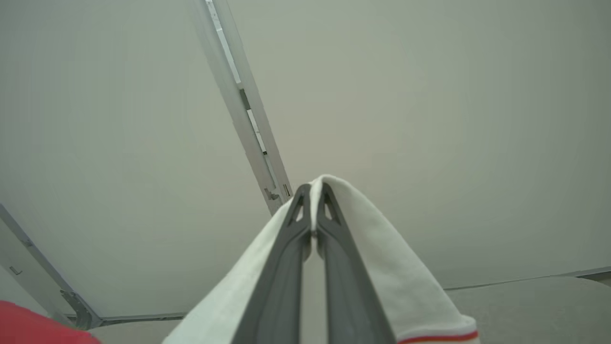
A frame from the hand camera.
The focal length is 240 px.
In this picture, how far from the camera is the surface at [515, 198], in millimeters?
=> 526 mm
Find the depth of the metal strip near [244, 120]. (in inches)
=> 21 in
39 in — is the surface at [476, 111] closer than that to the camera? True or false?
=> true
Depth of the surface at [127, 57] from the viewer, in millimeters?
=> 506 mm
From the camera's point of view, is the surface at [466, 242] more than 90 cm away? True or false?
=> false
